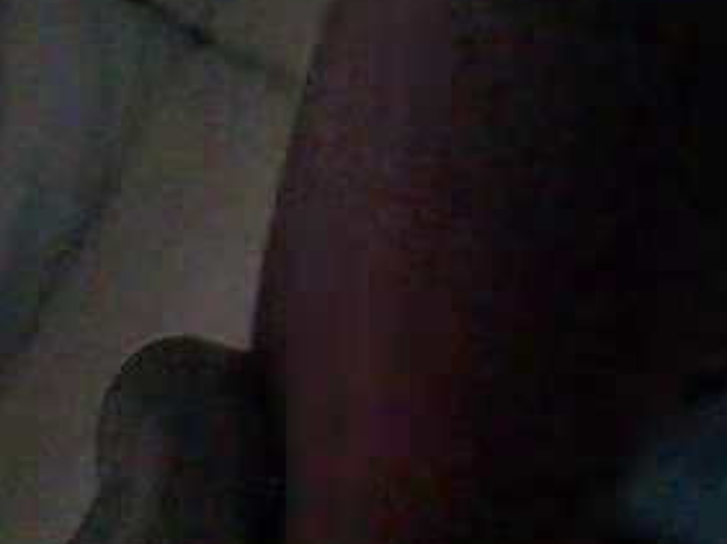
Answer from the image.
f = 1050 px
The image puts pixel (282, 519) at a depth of 6.3 centimeters.
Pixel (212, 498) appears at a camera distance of 6.5 centimeters.
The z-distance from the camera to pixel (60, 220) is 81.7 centimeters.
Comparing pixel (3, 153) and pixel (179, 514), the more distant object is pixel (3, 153).
